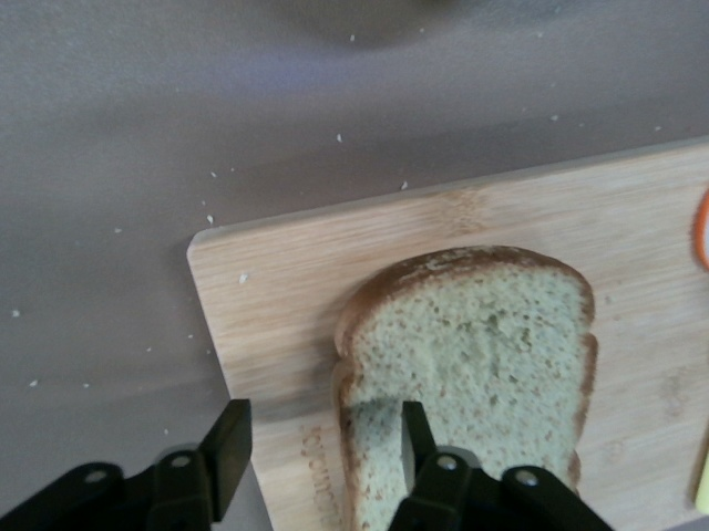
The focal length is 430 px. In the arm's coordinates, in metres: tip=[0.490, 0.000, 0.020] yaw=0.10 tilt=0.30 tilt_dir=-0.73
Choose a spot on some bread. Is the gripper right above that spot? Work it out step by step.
Bread: at (476, 365)
Spot straight below the gripper: (325, 406)
Error right in the picture: about 0.056 m
Error up in the picture: about 0.021 m
Picture right, in the arm's axes = (cos(yaw), sin(yaw)) = (cos(0.10), sin(0.10)) = (0.995, 0.100)
Picture up, in the arm's axes = (-sin(yaw), cos(yaw)) = (-0.100, 0.995)
Move = error right * picture right + error up * picture up = 0.056 * (0.995, 0.100) + 0.021 * (-0.100, 0.995) = (0.054, 0.026) m
Target = tip + move = (0.490, 0.000) + (0.054, 0.026) = (0.544, 0.026) m
Length of the move = sqrt(0.054^2 + 0.026^2) = 0.060 m
Lined up (within 0.02 m)? 0.060 >= 0.02, so no
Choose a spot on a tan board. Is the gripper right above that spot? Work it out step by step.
Tan board: at (288, 299)
Spot straight below the gripper: (325, 406)
Error right in the picture: about -0.011 m
Error up in the picture: about 0.048 m
Picture right, in the arm's axes = (cos(yaw), sin(yaw)) = (cos(0.10), sin(0.10)) = (0.995, 0.100)
Picture up, in the arm's axes = (-sin(yaw), cos(yaw)) = (-0.100, 0.995)
Move = error right * picture right + error up * picture up = -0.011 * (0.995, 0.100) + 0.048 * (-0.100, 0.995) = (-0.016, 0.047) m
Target = tip + move = (0.490, 0.000) + (-0.016, 0.047) = (0.474, 0.047) m
Length of the move = sqrt((-0.016)^2 + 0.047^2) = 0.050 m
Lined up (within 0.02 m)? 0.050 >= 0.02, so no
